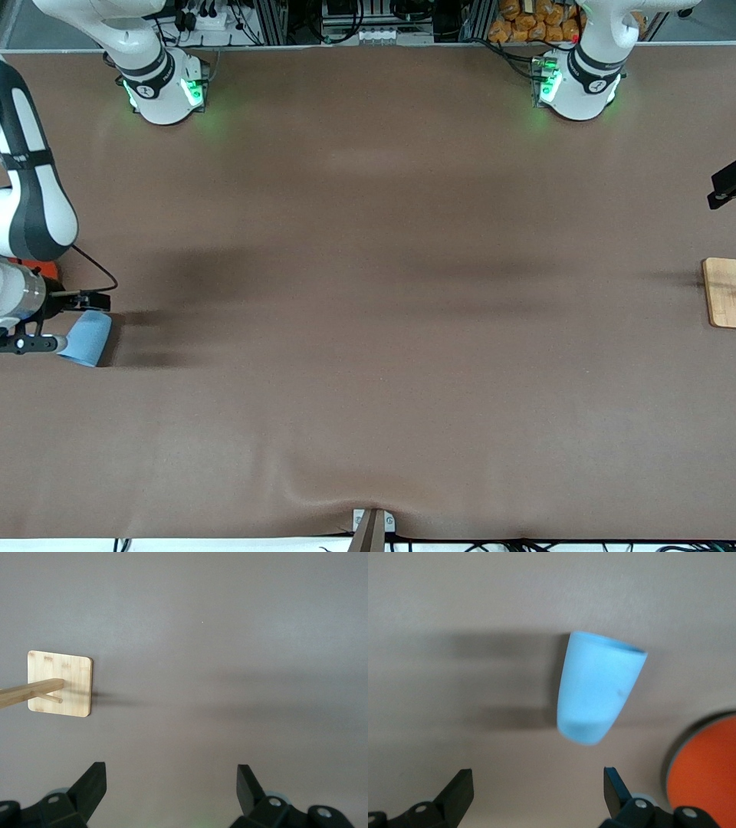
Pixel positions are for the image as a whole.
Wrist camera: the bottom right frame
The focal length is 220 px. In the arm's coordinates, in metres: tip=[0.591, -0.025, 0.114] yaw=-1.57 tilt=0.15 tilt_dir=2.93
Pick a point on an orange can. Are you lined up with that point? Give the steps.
Orange can: pixel (707, 773)
Where the gripper would land: (546, 717)
Offset right in the picture ≈ 0.166 m
Offset up in the picture ≈ -0.039 m
Picture right, in the arm's axes = (cos(yaw), sin(yaw)) = (cos(-1.57), sin(-1.57)) = (0.001, -1.000)
Picture up, in the arm's axes = (-sin(yaw), cos(yaw)) = (1.000, 0.001)
Move = offset right × picture right + offset up × picture up = 0.166 × (0.001, -1.000) + (-0.039) × (1.000, 0.001) = (-0.039, -0.166) m
New position = tip + move = (0.591, -0.025) + (-0.039, -0.166) = (0.552, -0.191) m
Distance to move = √((-0.039)² + (-0.166)²) = 0.171 m
Lined up (within 0.02 m)? 0.171 ≥ 0.02, so no
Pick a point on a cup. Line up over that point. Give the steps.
Cup: pixel (598, 693)
Where the gripper would land: (546, 717)
Offset right in the picture ≈ 0.051 m
Offset up in the picture ≈ 0.045 m
Picture right, in the arm's axes = (cos(yaw), sin(yaw)) = (cos(-1.57), sin(-1.57)) = (0.001, -1.000)
Picture up, in the arm's axes = (-sin(yaw), cos(yaw)) = (1.000, 0.001)
Move = offset right × picture right + offset up × picture up = 0.051 × (0.001, -1.000) + 0.045 × (1.000, 0.001) = (0.045, -0.051) m
New position = tip + move = (0.591, -0.025) + (0.045, -0.051) = (0.636, -0.076) m
Distance to move = √(0.045² + (-0.051)²) = 0.068 m
Lined up before moving (within 0.02 m)? 0.068 ≥ 0.02, so no
